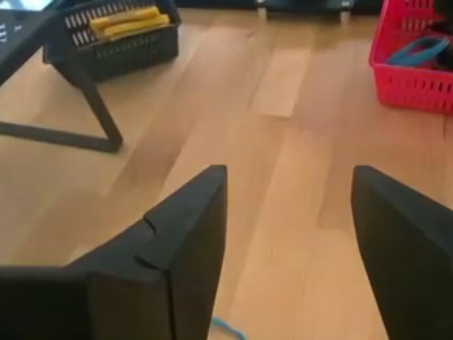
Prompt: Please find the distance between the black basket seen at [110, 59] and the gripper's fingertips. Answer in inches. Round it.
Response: about 16 inches

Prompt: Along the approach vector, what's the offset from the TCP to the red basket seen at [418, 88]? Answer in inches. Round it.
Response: about 10 inches

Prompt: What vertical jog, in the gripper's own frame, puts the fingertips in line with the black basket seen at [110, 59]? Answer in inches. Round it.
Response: 2 inches down

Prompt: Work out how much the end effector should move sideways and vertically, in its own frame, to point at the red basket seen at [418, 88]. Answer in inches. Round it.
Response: 6 inches right / 2 inches down

